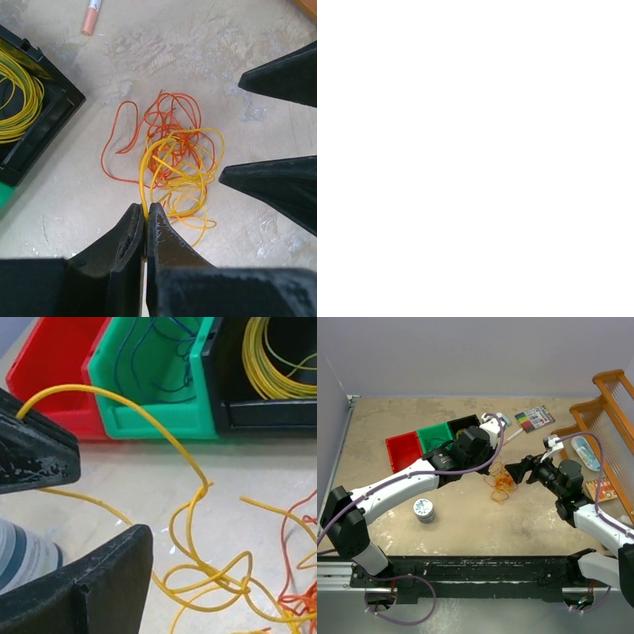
Of pixel column 60, row 441 and pixel column 162, row 389, the one with the larger depth is pixel column 162, row 389.
Comparing how far pixel column 305, row 563 and pixel column 60, row 531 are from the camera, the farther is pixel column 60, row 531.
Between pixel column 78, row 413 and pixel column 203, row 582, the one that comes first in depth is pixel column 203, row 582.
The depth of pixel column 140, row 444 is 0.466 meters.
